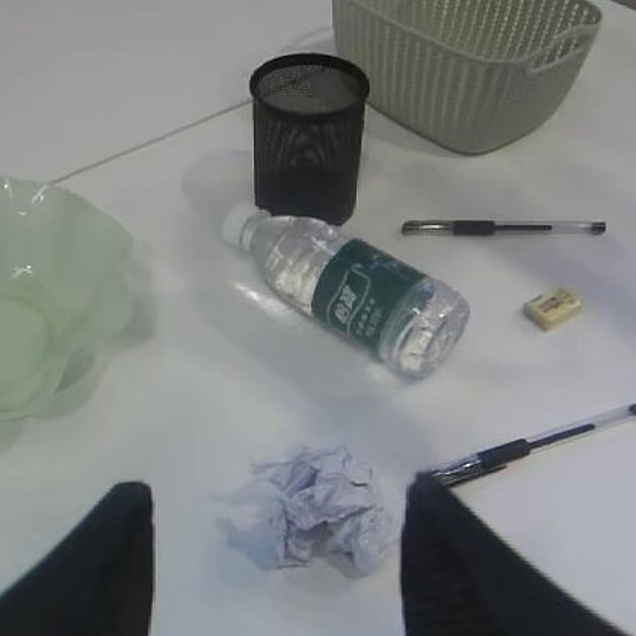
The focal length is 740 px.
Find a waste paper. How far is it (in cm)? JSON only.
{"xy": [311, 509], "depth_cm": 37.2}
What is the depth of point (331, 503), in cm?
36.9
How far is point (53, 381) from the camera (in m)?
0.431
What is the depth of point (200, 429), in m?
0.445
